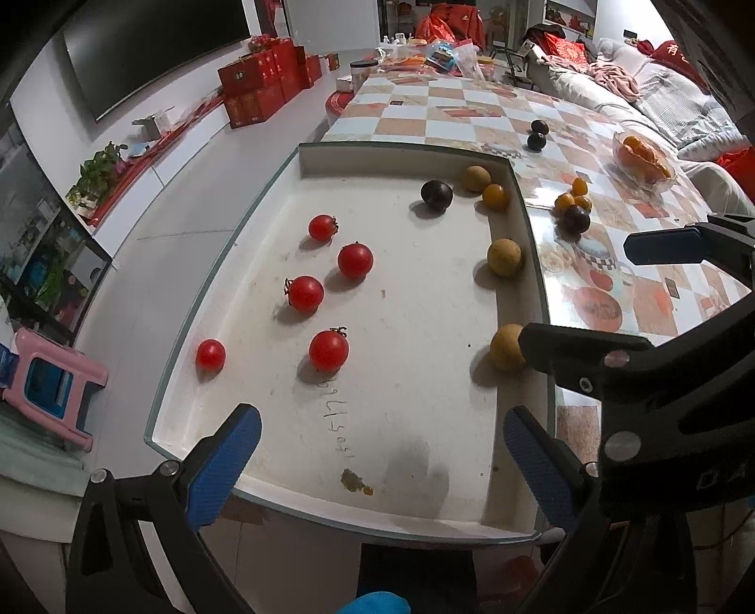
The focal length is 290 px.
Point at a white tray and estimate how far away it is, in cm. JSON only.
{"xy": [415, 405], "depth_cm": 15.3}
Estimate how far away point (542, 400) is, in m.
0.127
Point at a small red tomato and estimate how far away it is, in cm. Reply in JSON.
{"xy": [329, 348], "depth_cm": 15.1}
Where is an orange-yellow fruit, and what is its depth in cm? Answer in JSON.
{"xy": [494, 197], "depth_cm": 22.0}
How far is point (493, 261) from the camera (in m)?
0.184
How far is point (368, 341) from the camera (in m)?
0.173
